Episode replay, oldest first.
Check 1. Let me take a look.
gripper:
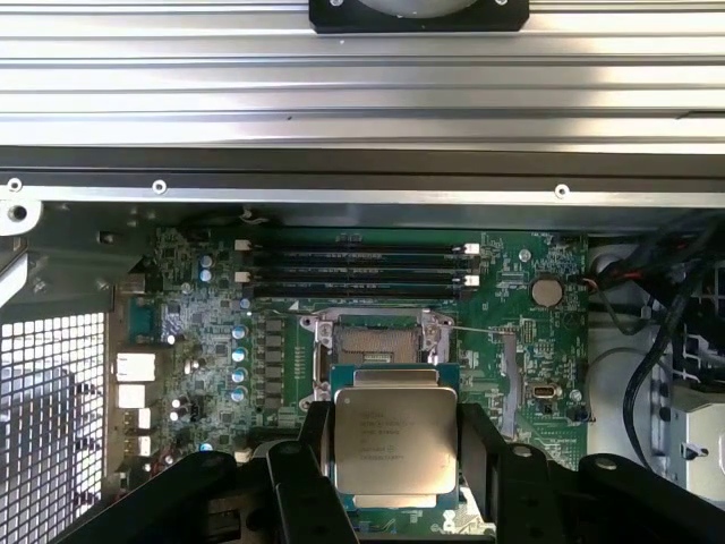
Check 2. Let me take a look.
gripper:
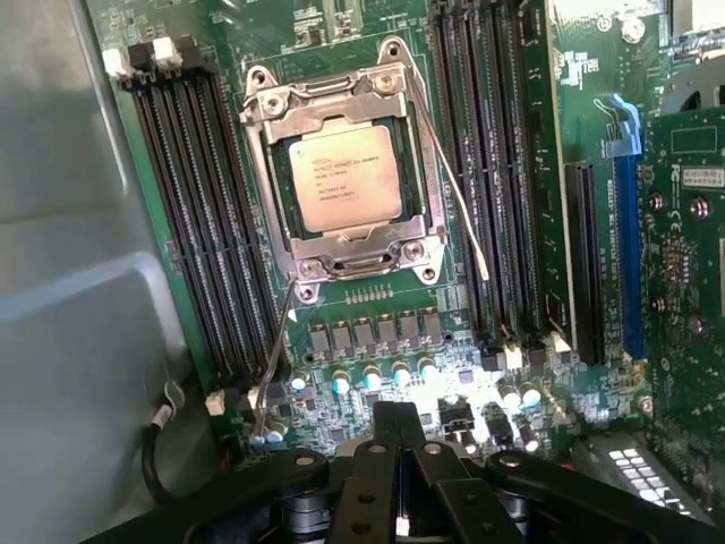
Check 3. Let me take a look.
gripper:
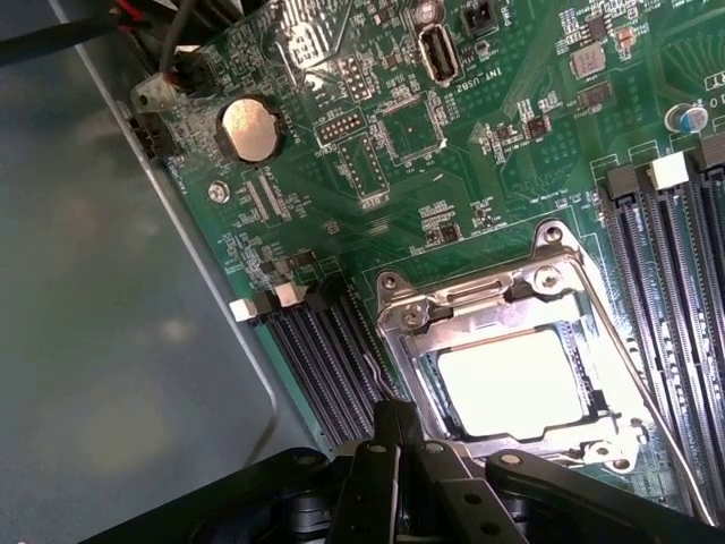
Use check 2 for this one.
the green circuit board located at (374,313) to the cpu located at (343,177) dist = 2.5 inches
